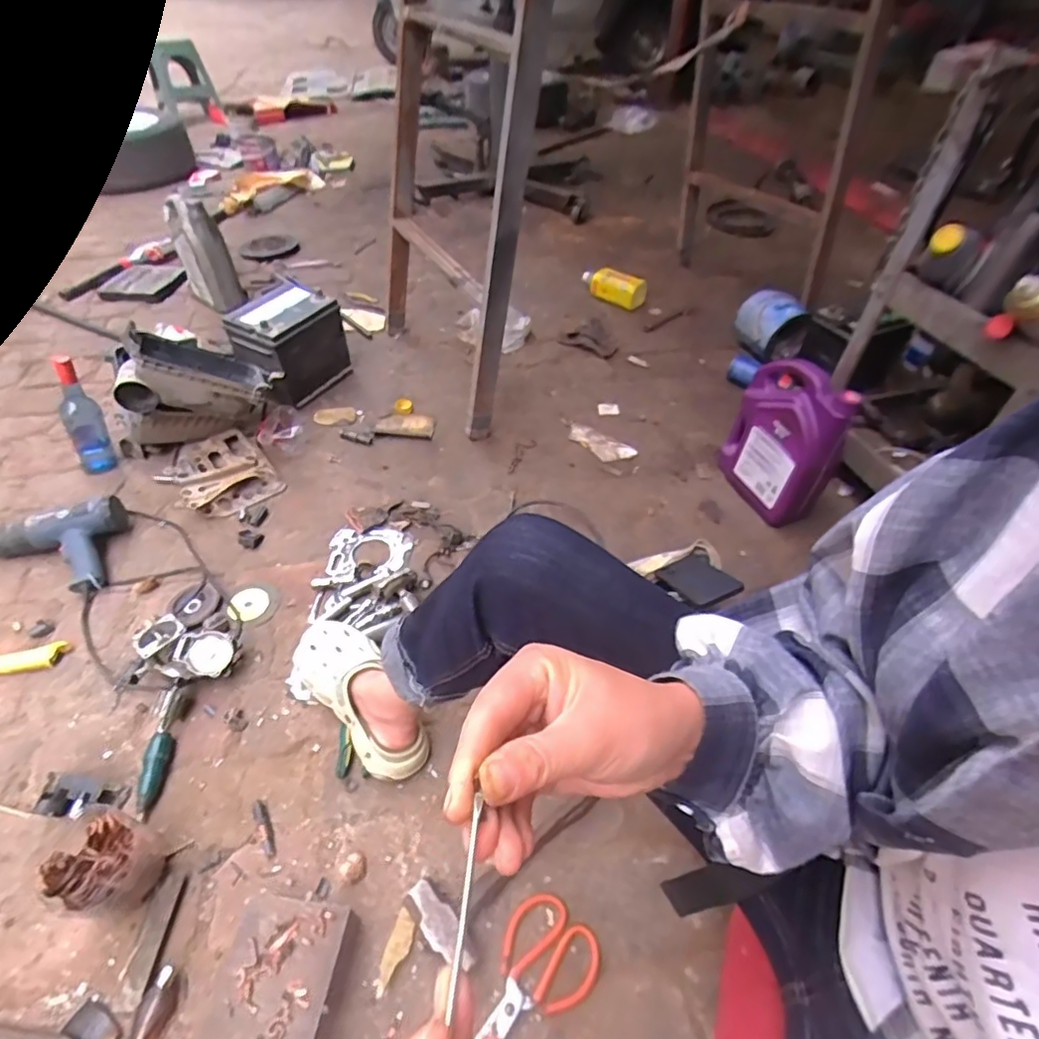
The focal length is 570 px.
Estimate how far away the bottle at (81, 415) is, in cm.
112.4
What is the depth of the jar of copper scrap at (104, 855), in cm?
67.1
